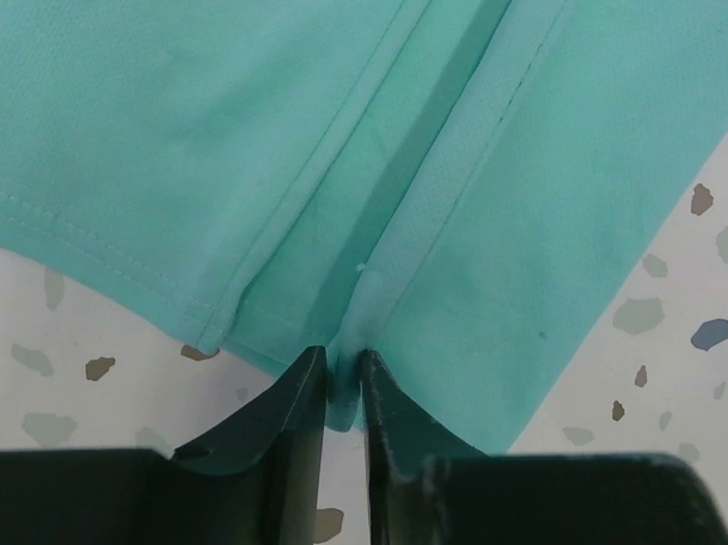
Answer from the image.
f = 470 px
Depth of the surface at (307, 338) from the viewer? Answer in inches.

6.5 inches

Seen from the camera, which is farther off, the surface at (422, 438) or the surface at (184, 240)?

The surface at (184, 240)

How far is the surface at (31, 106) from where the picture was taken? Answer in inches.

5.7 inches

How long would a straight line from the surface at (222, 80) to the surface at (31, 106) be? Answer in inches.

2.3 inches

What depth does the camera see the surface at (128, 24) at? Answer in inches.

5.6 inches

What's the depth to the surface at (222, 80)? Answer in inches.

5.8 inches

What's the camera's distance to the surface at (364, 356)? Answer in inches.

5.3 inches

